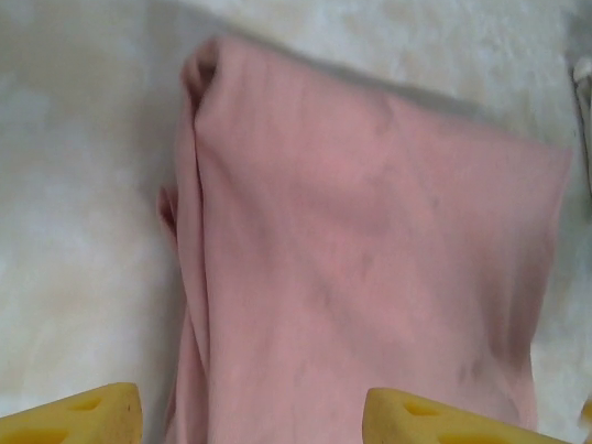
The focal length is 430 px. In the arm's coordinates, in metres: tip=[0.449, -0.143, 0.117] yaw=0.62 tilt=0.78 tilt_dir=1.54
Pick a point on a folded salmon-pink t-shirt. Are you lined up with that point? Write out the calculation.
Folded salmon-pink t-shirt: pixel (368, 268)
Where the gripper would land if lowered straight down: (129, 359)
Offset right in the image ≈ 0.132 m
Offset up in the image ≈ 0.044 m
Image right, in the arm's axes = (cos(yaw), sin(yaw)) = (cos(0.62), sin(0.62)) = (0.814, 0.581)
Image up, in the arm's axes = (-sin(yaw), cos(yaw)) = (-0.581, 0.814)
Move = offset right × image right + offset up × image up = 0.132 × (0.814, 0.581) + 0.044 × (-0.581, 0.814) = (0.082, 0.113) m
Target = tip + move = (0.449, -0.143) + (0.082, 0.113) = (0.531, -0.030) m
Distance to move = √(0.082² + 0.113²) = 0.140 m
Lined up (within 0.02 m)? 0.140 ≥ 0.02, so no
